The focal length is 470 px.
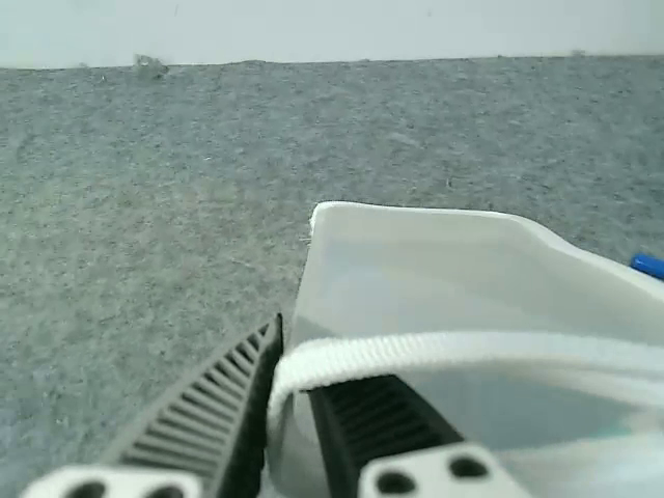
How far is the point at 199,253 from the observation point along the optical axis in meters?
0.310

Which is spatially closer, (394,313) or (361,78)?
(394,313)

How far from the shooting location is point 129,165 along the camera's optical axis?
15.05 inches

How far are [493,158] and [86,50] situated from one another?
1.392 ft

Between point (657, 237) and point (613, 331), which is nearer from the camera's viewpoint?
point (613, 331)

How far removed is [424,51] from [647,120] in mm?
204

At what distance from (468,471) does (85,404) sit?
0.235 meters

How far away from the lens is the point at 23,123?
1.425 ft

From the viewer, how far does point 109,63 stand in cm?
50.1

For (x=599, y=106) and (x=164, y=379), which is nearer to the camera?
(x=164, y=379)

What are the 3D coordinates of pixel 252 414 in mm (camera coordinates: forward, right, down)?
(93, -16, 32)

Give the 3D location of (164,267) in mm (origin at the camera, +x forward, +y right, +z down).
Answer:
(305, -109, 8)

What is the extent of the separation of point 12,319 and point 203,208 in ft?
0.447

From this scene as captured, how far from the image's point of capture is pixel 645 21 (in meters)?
0.420

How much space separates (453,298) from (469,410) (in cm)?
6.3

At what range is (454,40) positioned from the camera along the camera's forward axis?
447 millimetres

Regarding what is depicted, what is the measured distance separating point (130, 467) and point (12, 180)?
39.4 centimetres

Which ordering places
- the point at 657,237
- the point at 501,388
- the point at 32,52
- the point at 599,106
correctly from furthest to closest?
the point at 32,52, the point at 599,106, the point at 657,237, the point at 501,388

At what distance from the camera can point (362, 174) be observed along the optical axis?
352 millimetres

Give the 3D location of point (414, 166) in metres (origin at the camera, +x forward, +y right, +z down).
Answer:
(0.353, 0.062, -0.067)

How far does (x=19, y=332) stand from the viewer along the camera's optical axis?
27.9 centimetres

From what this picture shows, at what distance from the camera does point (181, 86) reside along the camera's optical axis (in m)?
0.451

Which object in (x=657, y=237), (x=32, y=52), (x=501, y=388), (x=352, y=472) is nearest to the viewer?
(x=352, y=472)
